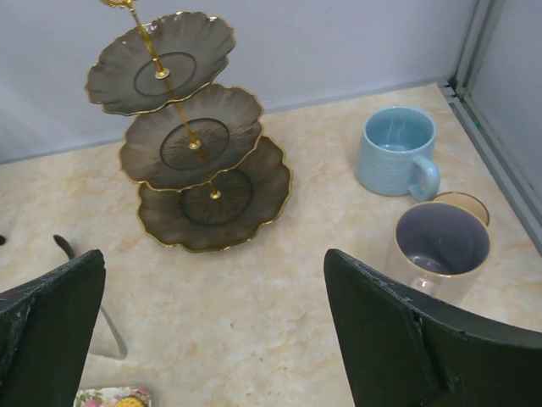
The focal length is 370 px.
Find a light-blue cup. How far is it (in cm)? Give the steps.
Pixel: (396, 169)
Endpoints: (394, 195), (407, 107)
Size in the image = √((407 − 394)² + (195 − 107)²) = 89 px
Real size ≈ 12.3 cm
Depth = focal length × real size ÷ size in the image = 370 × 12.3 ÷ 89 = 51.1 cm
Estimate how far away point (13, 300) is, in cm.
9.0
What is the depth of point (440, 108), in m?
0.609
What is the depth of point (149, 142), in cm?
52.2
